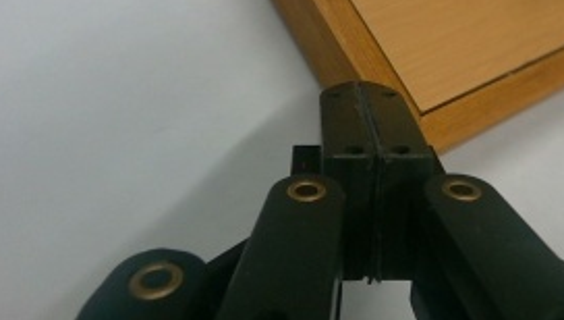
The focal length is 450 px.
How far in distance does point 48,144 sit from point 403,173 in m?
0.078

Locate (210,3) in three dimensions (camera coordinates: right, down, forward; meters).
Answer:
(-0.020, -0.044, 0.126)

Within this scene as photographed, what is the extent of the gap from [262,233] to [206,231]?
4.0 cm

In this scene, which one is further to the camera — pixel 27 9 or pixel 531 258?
pixel 27 9

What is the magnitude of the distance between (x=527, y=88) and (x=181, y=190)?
8.8 cm

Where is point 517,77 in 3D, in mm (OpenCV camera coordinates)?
(59, -21, 107)

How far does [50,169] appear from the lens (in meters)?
0.104

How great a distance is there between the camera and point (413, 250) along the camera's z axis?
0.080 metres

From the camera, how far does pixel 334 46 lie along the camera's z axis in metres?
0.101

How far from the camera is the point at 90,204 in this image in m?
0.103

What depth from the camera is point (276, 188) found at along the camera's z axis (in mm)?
78

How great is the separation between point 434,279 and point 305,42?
0.245ft

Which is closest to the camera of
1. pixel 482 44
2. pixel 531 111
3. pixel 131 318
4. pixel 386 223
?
pixel 131 318

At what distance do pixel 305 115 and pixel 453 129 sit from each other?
39 mm

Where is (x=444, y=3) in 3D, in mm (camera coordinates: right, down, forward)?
(42, -40, 110)

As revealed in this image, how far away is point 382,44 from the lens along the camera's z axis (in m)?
0.101

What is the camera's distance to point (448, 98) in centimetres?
10.0

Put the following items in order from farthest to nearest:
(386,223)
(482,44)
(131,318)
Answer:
(482,44), (386,223), (131,318)

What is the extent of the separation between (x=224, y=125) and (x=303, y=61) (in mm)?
30

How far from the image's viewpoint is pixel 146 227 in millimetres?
103

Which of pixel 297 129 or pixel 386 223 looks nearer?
pixel 386 223

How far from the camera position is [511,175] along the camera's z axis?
0.125 meters
